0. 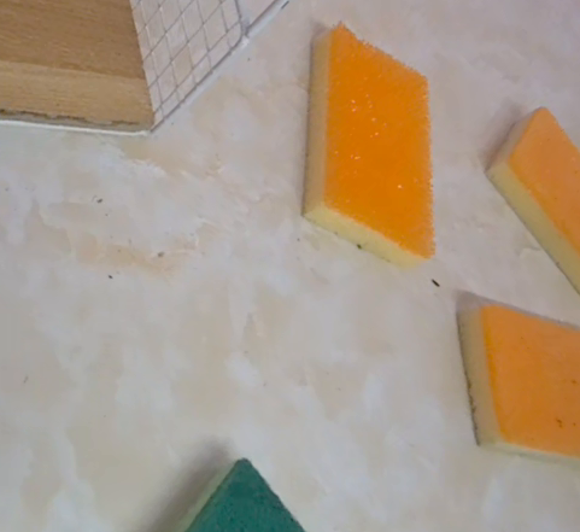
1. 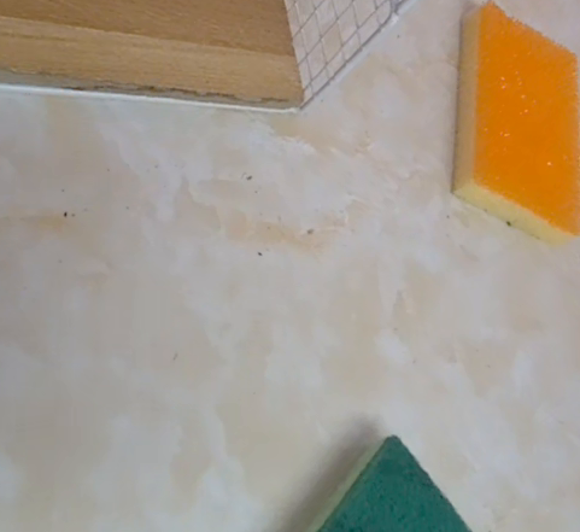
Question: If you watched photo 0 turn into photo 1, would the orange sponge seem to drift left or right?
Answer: right

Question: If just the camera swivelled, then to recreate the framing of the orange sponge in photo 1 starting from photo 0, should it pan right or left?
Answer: left

